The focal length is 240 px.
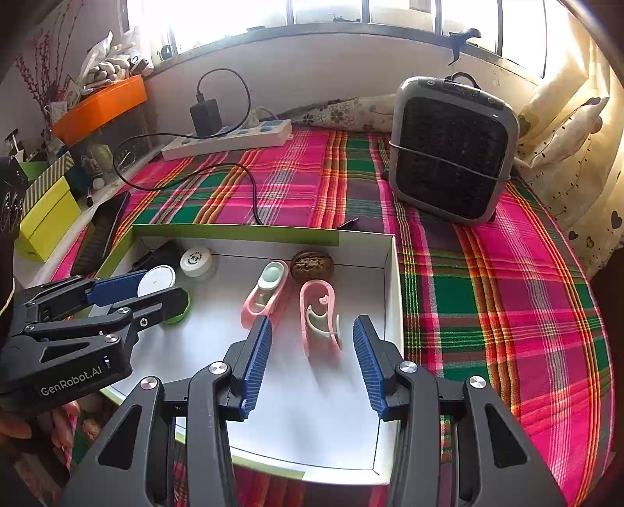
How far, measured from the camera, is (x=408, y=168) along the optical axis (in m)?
0.20

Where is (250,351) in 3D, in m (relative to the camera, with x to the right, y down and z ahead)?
(-0.023, 0.036, 0.088)

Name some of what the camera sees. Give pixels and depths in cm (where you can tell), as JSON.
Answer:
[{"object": "yellow box", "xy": [46, 212]}, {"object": "white lid", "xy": [157, 281], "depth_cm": 14.5}, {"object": "walnut", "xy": [312, 266], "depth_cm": 15.7}, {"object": "small white jar", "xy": [196, 262], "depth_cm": 17.3}, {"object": "grey heater", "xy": [452, 148], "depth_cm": 16.0}]

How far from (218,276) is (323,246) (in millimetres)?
88

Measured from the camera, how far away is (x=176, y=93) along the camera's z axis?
0.40 m

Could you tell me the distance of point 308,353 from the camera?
0.14m

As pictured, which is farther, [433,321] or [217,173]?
[217,173]

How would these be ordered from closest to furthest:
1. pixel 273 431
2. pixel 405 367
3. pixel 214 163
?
pixel 405 367
pixel 273 431
pixel 214 163

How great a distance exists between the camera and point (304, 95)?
0.39 m

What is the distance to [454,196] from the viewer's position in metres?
0.19

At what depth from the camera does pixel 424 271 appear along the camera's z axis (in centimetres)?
17.7

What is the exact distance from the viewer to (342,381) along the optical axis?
0.421ft

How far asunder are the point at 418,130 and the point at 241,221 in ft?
0.61

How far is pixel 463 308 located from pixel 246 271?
17.1 cm

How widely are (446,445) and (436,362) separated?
0.186ft

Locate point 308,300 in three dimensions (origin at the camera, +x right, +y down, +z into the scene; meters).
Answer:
(-0.001, 0.025, 0.150)

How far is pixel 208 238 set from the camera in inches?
7.28

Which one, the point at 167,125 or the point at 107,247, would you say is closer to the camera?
the point at 107,247
